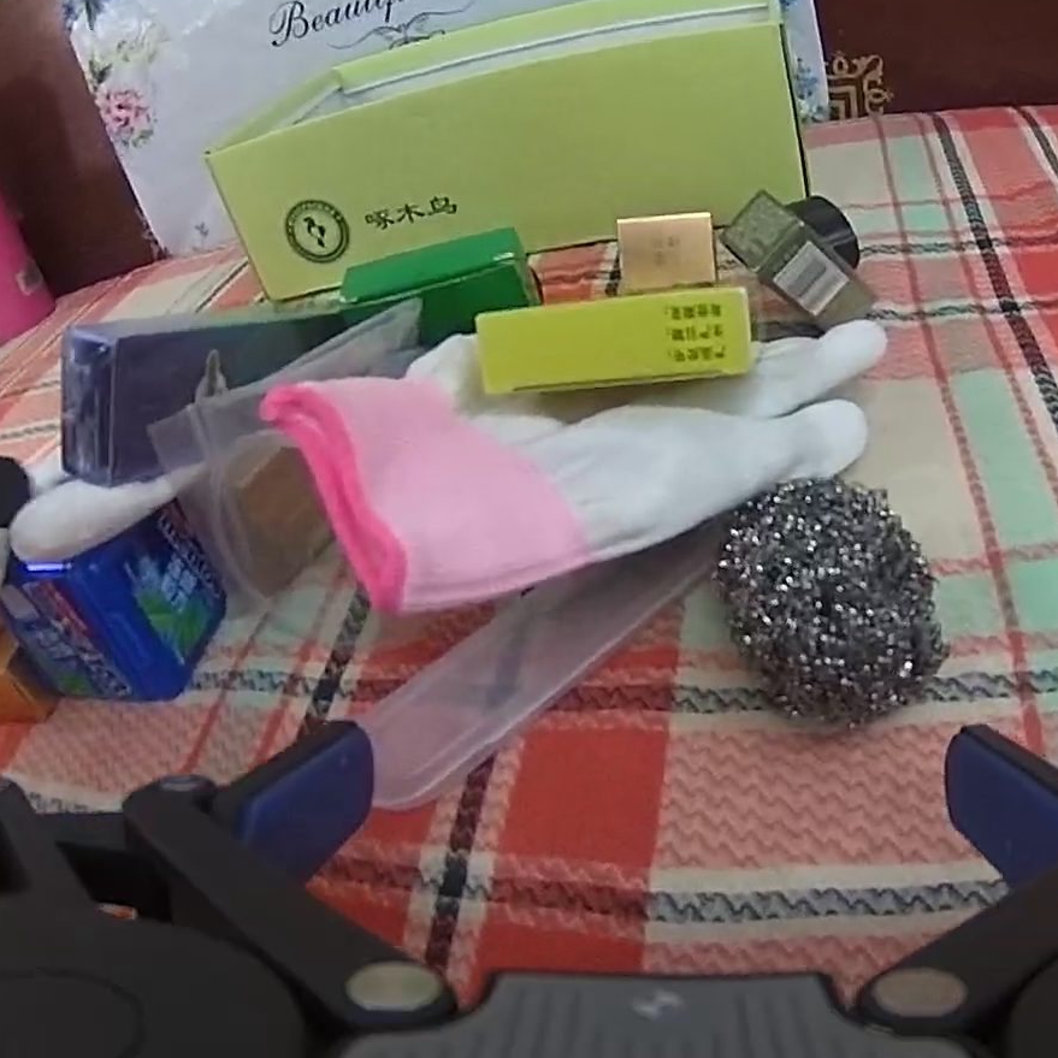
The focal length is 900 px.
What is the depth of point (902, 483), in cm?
24.4
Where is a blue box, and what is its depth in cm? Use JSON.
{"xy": [112, 607], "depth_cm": 20.7}
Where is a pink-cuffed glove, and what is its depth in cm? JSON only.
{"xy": [533, 480], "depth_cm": 20.2}
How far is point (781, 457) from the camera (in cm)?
22.0
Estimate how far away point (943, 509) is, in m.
0.233
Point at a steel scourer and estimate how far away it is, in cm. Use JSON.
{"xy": [828, 601], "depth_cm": 16.0}
